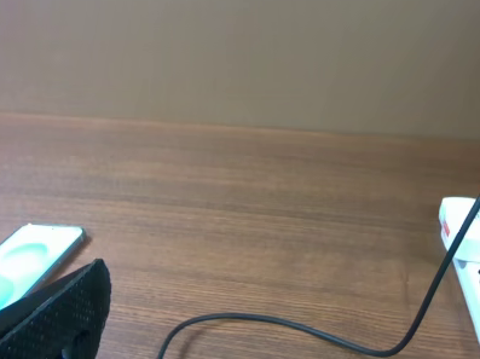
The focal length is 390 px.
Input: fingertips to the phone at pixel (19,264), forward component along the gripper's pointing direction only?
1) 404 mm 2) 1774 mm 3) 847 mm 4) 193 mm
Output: 4
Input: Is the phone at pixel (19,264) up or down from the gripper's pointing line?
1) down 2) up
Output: 1
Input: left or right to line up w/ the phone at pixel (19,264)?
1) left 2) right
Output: 1
